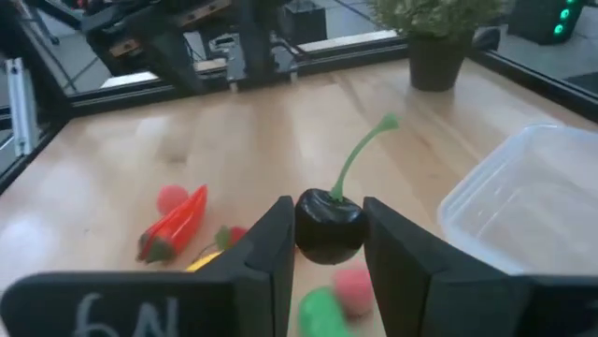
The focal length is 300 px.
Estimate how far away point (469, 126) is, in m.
0.38
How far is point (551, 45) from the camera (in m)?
2.58
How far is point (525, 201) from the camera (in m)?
0.27
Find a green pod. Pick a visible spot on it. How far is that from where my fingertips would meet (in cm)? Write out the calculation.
Where the fingertips would meet: at (327, 219), depth ≈ 10.9 cm
Green pod: at (322, 323), depth ≈ 18.6 cm
Ahead = object depth - fingertip depth = 18.6 - 10.9 = 7.7 cm
Right of the fingertips ≈ 0.5 cm
Down from the fingertips ≈ 7.7 cm
Total distance = √(ahead² + right² + down²) = √(7.7² + 0.5² + 7.7²) = 10.9 cm
